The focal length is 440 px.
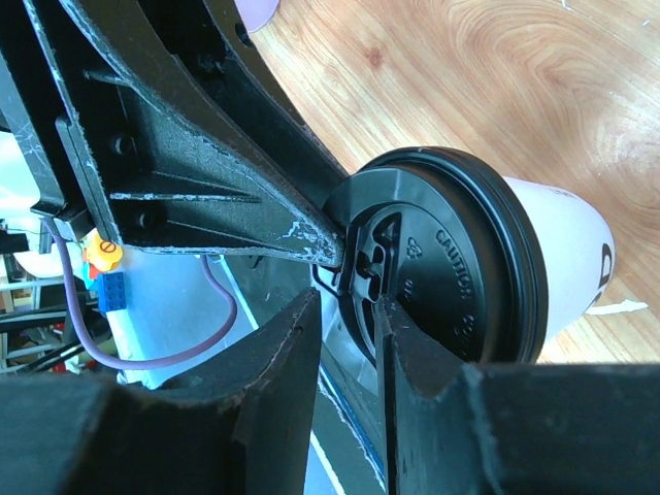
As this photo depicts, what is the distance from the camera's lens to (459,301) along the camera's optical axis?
0.119 meters

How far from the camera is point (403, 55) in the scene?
0.906 ft

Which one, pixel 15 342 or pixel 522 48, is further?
pixel 15 342

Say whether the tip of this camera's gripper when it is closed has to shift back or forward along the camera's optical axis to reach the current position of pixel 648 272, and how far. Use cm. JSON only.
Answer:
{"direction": "forward", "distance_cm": 3.2}

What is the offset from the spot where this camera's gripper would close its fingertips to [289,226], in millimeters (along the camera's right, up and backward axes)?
(-20, 24, -4)

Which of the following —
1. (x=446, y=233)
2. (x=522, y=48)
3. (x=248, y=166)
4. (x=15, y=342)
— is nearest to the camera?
(x=446, y=233)

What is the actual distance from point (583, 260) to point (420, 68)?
16.6 cm

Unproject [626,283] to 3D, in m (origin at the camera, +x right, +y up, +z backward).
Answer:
(0.134, -0.016, -0.188)

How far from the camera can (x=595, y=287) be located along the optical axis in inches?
6.52

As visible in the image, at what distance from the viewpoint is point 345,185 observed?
5.72 inches

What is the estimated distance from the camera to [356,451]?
0.343 meters

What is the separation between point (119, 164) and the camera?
14.9cm

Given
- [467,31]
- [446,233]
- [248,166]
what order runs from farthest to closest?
[467,31], [248,166], [446,233]

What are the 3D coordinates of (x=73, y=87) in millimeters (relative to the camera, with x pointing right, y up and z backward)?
(-70, 44, -127)

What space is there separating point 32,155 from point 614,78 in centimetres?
22.8

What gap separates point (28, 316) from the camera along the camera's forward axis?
4158 millimetres

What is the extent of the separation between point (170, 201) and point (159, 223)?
11 millimetres

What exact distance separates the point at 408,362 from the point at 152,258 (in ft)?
2.098

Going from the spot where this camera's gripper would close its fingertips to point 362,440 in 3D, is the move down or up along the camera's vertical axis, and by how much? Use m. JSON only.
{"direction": "down", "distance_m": 0.129}

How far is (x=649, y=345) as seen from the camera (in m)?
0.183

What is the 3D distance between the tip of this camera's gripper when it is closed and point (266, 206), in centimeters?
4.1

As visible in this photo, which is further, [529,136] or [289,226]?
[529,136]

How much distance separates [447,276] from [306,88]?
0.903 feet

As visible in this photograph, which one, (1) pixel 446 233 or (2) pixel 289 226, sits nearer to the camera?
(1) pixel 446 233

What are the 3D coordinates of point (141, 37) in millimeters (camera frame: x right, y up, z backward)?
(-51, 57, -123)

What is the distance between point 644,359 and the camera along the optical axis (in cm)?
18.5
